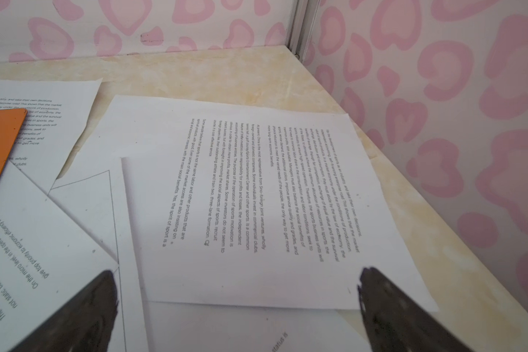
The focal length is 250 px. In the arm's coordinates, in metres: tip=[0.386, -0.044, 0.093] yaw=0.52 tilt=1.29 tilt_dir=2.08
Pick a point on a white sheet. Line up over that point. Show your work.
White sheet: at (245, 248)
Spot straight below the gripper: (226, 336)
Error right in the picture ≈ 0.013 m
Error up in the picture ≈ 0.053 m
Picture right, in the arm's axes = (cos(yaw), sin(yaw)) = (cos(0.52), sin(0.52)) = (0.868, 0.497)
Picture up, in the arm's axes = (-sin(yaw), cos(yaw)) = (-0.497, 0.868)
Move = error right · picture right + error up · picture up = 0.013 · (0.868, 0.497) + 0.053 · (-0.497, 0.868) = (-0.015, 0.052) m
Goal = tip + move = (0.386, -0.044) + (-0.015, 0.052) = (0.371, 0.008) m
Distance to move = √((-0.015)² + 0.052²) = 0.054 m
Lined up before moving (within 0.02 m)? 0.054 ≥ 0.02, so no
